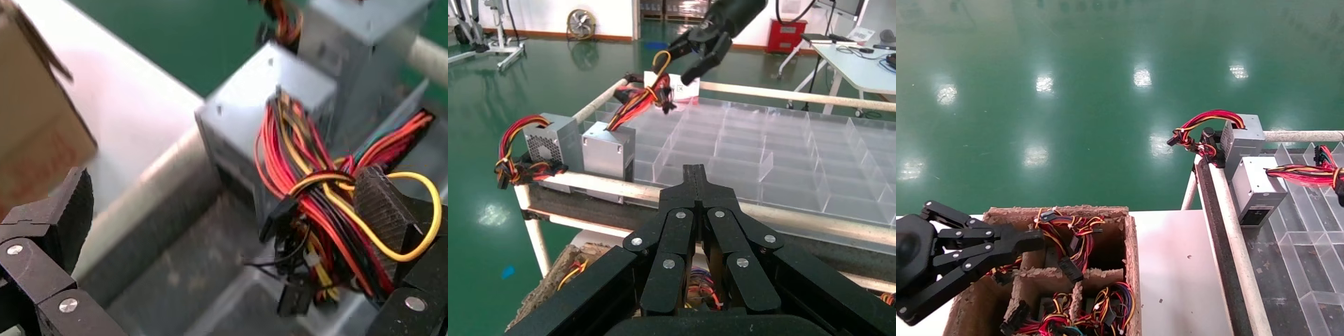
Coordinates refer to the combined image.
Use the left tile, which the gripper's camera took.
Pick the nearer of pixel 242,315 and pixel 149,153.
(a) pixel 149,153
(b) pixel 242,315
(b)
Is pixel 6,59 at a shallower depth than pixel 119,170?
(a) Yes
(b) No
(a)
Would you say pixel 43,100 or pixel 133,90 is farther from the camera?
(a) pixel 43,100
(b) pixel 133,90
(b)
